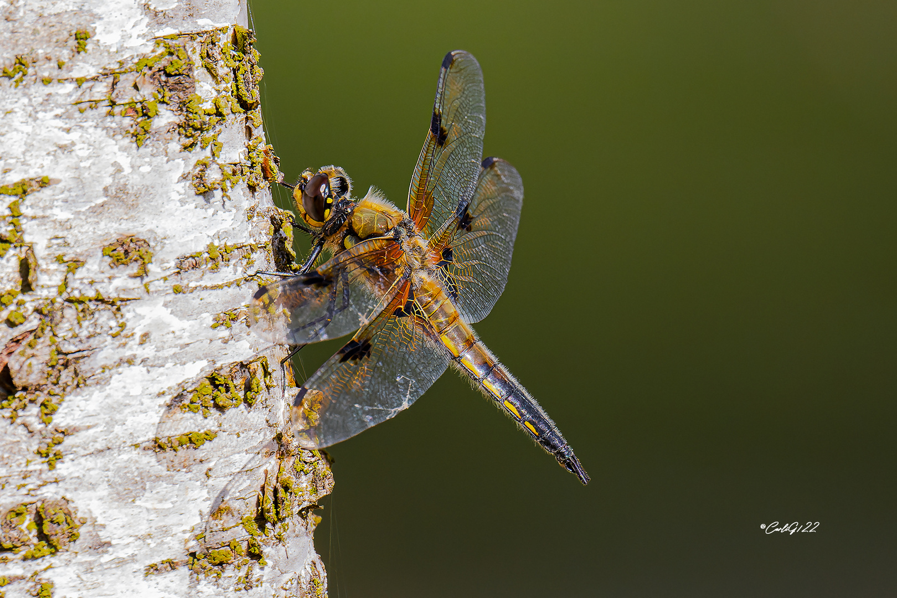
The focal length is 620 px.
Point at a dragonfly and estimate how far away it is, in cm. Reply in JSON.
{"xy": [407, 279], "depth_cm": 6.5}
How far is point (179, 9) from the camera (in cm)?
4.3
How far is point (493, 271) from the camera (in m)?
0.07
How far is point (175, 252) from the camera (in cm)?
4.3
